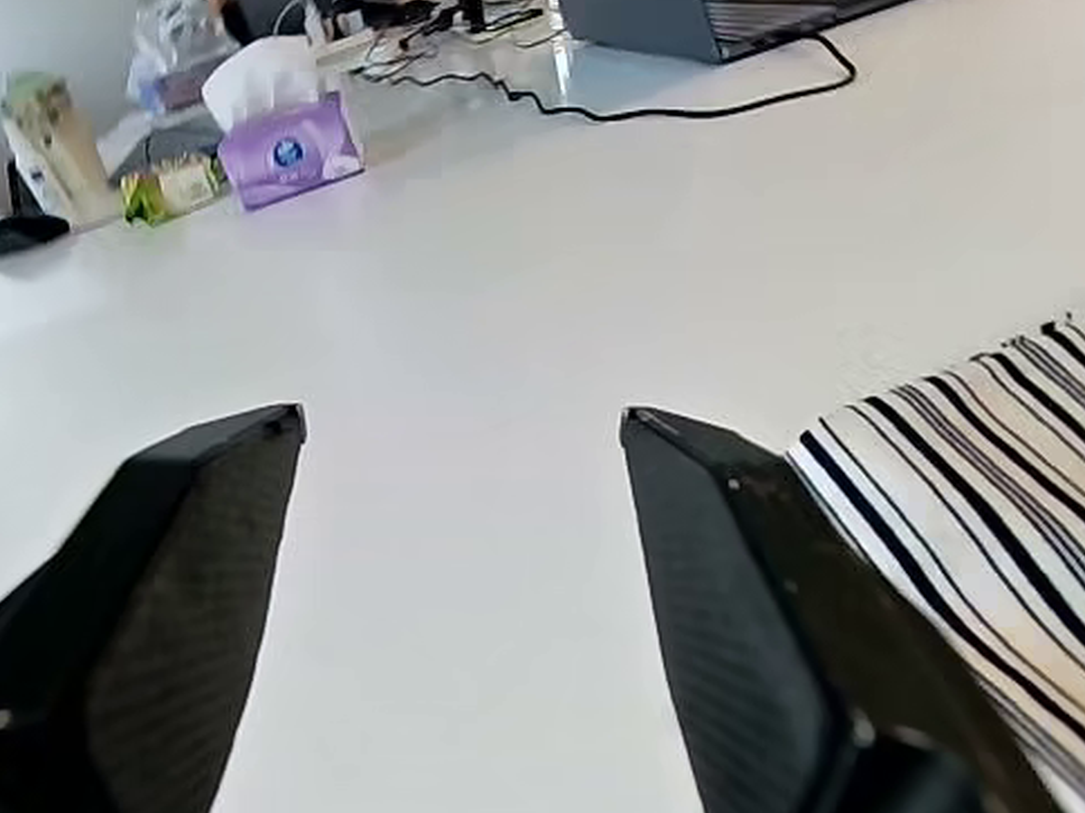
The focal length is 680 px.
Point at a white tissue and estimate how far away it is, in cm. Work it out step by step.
Location: (258, 79)
Edge pixels: (205, 99), (315, 60)
Size in the image = √((315 - 205)² + (99 - 60)²) = 117 px
True size ≈ 10.6 cm
Depth = focal length × true size / size in the image = 680 × 10.6 / 117 = 61.6 cm
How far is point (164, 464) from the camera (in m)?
0.07
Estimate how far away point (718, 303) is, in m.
0.28
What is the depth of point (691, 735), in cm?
7.4
